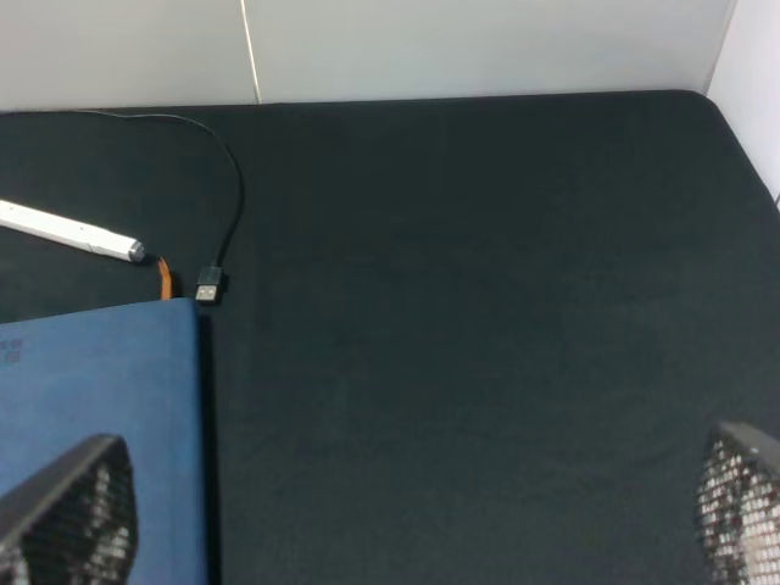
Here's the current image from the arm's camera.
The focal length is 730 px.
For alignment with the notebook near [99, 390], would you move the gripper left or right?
left

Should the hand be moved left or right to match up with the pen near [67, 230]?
left

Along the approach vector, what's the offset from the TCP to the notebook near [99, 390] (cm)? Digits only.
24.6

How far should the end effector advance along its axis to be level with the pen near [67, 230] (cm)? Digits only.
38.0

